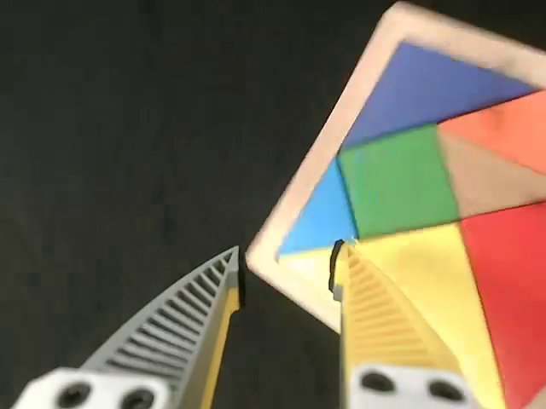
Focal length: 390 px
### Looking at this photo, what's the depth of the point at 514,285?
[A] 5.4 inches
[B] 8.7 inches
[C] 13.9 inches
A

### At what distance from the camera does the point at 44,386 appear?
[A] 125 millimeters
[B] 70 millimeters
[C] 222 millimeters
B

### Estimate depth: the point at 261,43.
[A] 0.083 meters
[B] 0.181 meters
B

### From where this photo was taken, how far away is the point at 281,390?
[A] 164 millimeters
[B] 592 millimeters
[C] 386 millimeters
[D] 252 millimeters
A

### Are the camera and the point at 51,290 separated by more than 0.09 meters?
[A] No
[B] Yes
B

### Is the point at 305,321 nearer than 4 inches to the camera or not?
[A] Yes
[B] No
B

